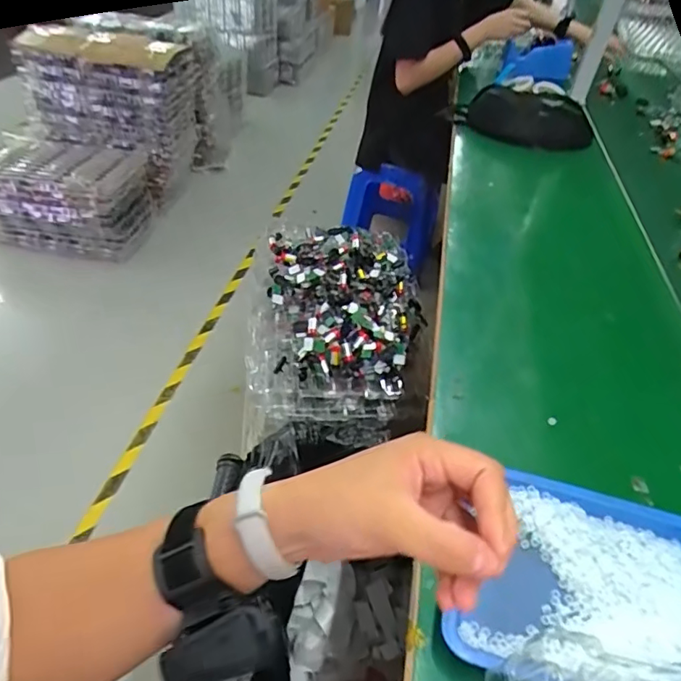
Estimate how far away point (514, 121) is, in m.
1.295
